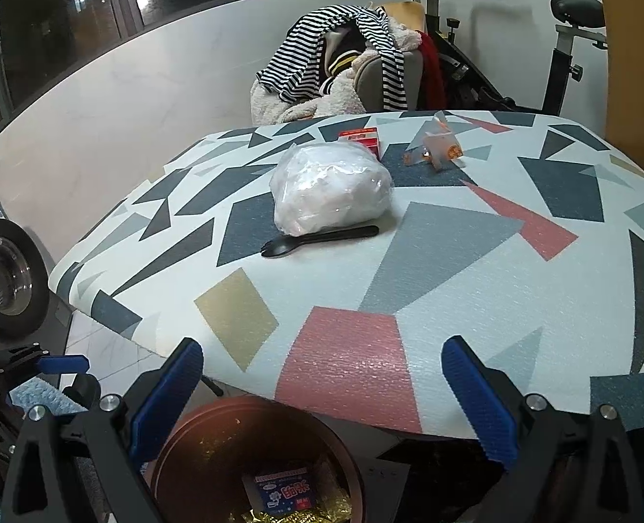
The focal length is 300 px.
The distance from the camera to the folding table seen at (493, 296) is 16.8cm.
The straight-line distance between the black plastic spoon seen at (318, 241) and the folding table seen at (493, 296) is 14.9cm.
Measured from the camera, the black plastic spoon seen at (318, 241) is 25.7cm away.
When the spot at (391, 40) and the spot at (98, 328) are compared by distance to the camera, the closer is the spot at (391, 40).
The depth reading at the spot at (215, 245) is 29.5cm.
